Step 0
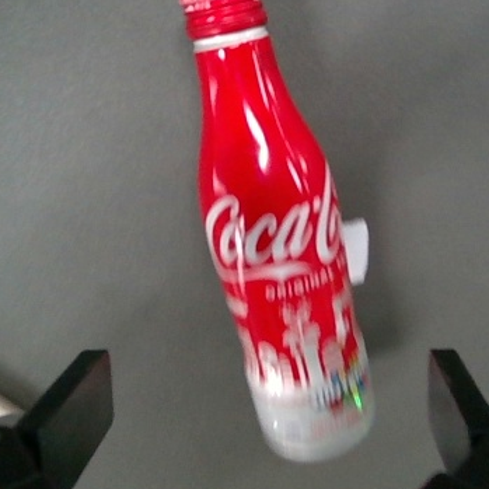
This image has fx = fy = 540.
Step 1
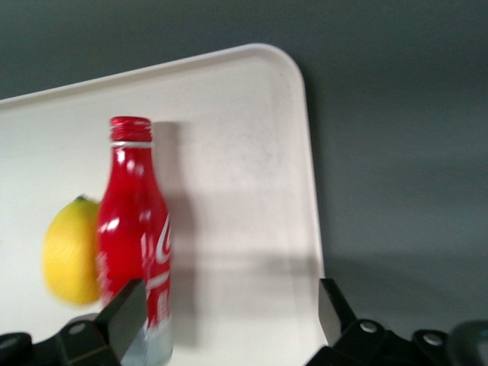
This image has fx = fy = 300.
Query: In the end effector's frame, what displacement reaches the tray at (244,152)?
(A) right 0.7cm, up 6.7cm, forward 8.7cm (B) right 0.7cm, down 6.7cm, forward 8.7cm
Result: A
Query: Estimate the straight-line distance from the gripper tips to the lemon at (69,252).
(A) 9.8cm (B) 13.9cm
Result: B
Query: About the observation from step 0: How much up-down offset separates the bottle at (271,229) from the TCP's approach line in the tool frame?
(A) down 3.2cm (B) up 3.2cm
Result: B
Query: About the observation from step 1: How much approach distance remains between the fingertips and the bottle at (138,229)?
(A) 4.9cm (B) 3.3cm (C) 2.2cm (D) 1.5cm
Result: A
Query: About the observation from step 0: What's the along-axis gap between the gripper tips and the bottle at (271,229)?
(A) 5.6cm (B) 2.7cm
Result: B
